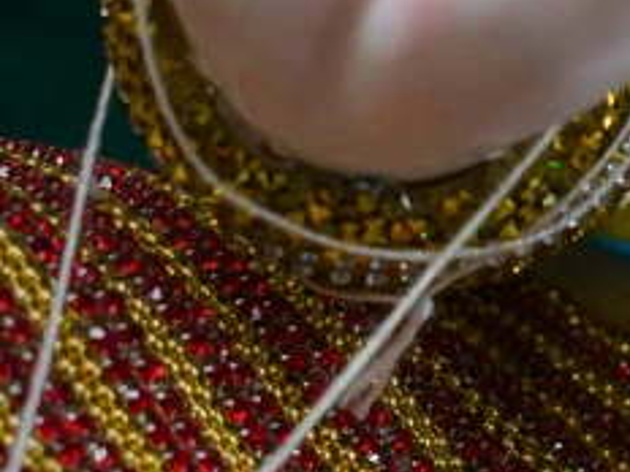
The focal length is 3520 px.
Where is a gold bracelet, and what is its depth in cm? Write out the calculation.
Pixel: (359, 204)
Opposite edges: (126, 101), (615, 210)
Size in the image = sqrt((615 - 126)^2 + (210 - 101)^2) = 501 px
Actual size ≈ 6.8 cm
Depth = focal length * actual size / size in the image = 3520 * 6.8 / 501 = 47.8 cm
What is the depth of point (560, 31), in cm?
40.3
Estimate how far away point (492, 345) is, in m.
0.549
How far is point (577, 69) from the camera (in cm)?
40.9
